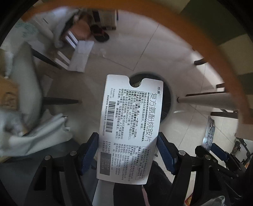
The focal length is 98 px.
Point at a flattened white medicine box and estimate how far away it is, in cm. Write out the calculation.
Location: (131, 127)
Edge pixels: (99, 126), (158, 133)
Size in the image = √((158 − 99)² + (133 − 126)²) = 59 px
Real size ≈ 7.2 cm
Distance = focal length × real size ÷ size in the image = 98 × 7.2 ÷ 59 = 12.0 cm
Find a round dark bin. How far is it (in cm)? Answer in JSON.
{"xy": [166, 101], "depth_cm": 41.6}
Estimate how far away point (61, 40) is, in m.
0.443
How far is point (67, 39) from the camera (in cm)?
41.9
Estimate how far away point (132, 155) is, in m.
0.111
